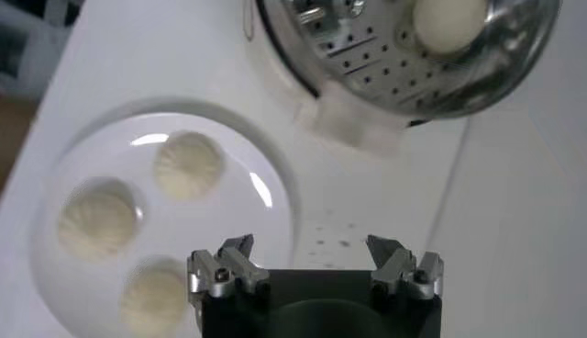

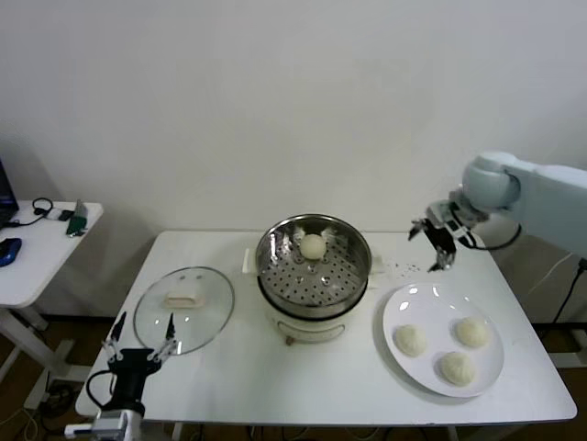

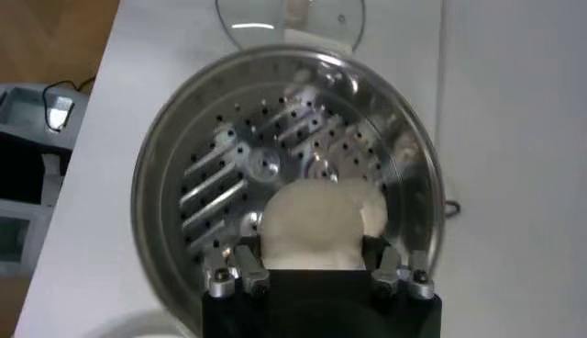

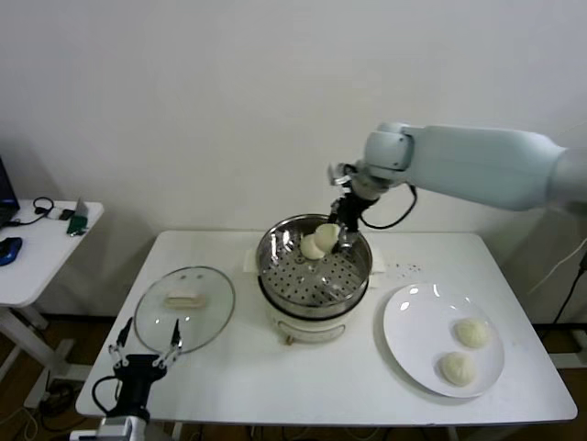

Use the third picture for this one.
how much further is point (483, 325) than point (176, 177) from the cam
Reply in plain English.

Just about 18.4 cm.

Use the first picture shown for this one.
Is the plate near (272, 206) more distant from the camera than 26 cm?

yep

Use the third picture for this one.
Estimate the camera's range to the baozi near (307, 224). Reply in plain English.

Approximately 23.1 cm.

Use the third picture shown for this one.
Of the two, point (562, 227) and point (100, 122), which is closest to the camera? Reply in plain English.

Point (100, 122) is closer.

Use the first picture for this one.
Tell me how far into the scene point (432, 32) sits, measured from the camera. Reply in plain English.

I'd say 31.5 cm.

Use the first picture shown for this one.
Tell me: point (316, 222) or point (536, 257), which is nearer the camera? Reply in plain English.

It's point (316, 222).

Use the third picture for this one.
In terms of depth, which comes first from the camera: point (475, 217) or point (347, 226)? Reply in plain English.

Point (347, 226) is closer to the camera.

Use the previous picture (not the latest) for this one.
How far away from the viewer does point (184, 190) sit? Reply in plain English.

Maybe 32.9 cm.

